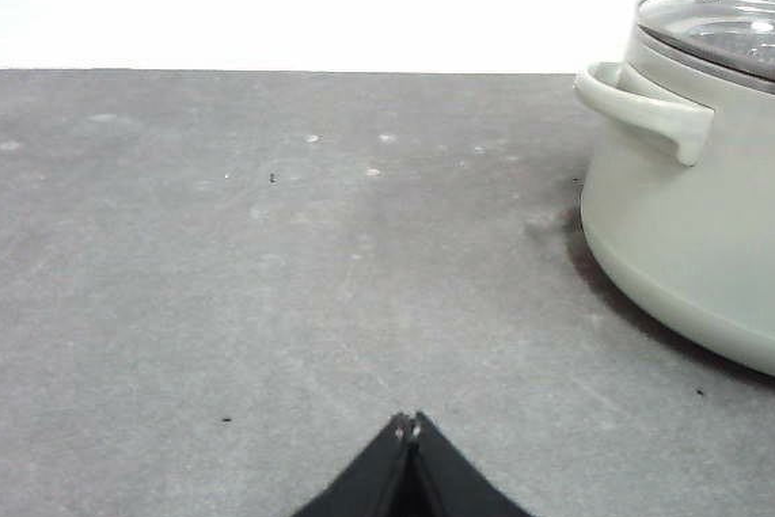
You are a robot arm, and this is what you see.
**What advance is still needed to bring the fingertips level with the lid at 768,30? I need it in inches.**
10.7 in.

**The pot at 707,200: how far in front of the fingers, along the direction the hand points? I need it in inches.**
5.8 in.

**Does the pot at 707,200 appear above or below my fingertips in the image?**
Above.

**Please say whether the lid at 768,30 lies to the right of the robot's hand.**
Yes.

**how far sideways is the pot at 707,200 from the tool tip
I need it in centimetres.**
Right: 12.7 cm.

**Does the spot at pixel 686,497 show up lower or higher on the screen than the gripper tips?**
Lower.

